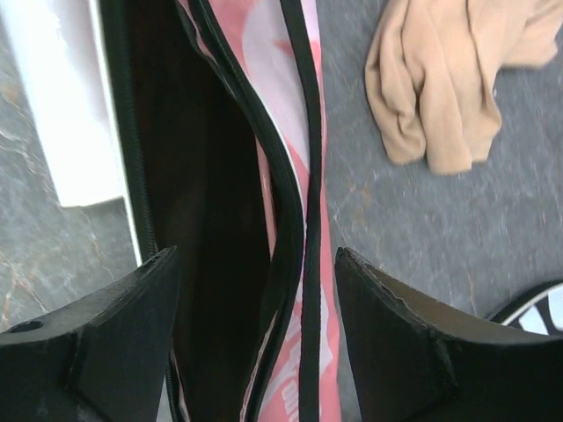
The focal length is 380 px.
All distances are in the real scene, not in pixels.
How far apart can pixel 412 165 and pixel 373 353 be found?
1.052 feet

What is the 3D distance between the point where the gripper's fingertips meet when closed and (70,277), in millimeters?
218

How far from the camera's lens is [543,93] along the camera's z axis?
43.4cm

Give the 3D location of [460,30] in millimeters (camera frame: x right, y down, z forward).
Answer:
(153, -155, 333)

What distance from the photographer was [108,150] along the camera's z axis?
233 mm

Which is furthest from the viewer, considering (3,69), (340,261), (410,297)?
(3,69)

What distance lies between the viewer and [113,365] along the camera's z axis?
0.078 m

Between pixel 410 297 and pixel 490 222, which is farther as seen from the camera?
pixel 490 222

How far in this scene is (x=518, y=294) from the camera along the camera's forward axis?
47.0cm

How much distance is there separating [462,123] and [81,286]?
0.376 metres

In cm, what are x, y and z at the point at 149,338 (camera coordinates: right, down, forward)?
(-3.6, 3.5, 10.2)

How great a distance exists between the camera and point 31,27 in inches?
8.43

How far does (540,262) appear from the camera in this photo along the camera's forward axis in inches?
18.70

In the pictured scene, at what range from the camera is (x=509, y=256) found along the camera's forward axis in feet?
1.495

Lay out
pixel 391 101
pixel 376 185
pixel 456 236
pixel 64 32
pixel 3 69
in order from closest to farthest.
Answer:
pixel 64 32 → pixel 3 69 → pixel 391 101 → pixel 376 185 → pixel 456 236

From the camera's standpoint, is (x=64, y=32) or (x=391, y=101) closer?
(x=64, y=32)

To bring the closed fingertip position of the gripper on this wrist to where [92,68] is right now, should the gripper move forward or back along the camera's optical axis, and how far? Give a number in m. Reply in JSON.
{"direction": "forward", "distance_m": 0.077}

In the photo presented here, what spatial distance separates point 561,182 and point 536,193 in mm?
41

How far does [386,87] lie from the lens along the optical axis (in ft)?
1.095

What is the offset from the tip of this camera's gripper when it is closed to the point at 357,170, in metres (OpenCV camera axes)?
(0.082, -0.055, 0.219)

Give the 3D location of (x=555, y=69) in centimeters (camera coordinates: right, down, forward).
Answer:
(30.4, -15.8, 43.6)

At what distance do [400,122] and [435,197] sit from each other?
0.102 m

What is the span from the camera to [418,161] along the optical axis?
39.0 cm

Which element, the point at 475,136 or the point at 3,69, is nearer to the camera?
the point at 3,69

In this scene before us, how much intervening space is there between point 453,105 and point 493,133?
8.5cm

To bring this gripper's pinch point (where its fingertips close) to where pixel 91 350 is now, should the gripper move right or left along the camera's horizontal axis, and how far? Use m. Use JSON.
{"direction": "left", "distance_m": 0.025}

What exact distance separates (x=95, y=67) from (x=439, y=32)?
27.6cm
